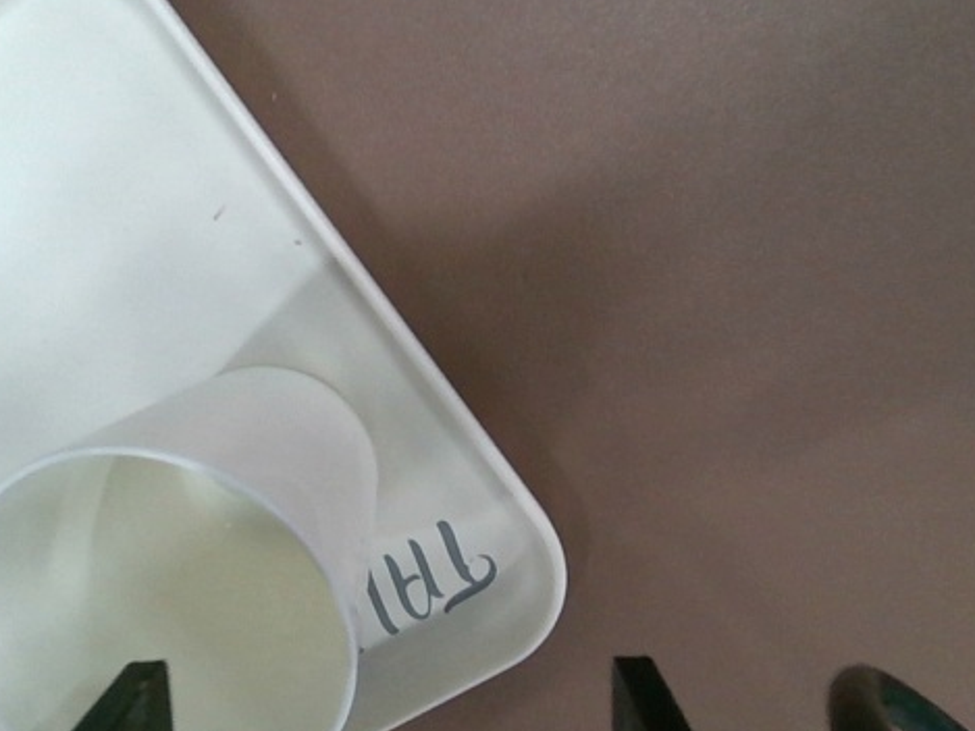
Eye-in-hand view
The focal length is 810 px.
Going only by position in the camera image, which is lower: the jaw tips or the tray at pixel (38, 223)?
the jaw tips
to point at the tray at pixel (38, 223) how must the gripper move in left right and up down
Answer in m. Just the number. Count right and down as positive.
(-0.094, -0.096)
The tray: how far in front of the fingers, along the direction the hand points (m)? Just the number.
0.056
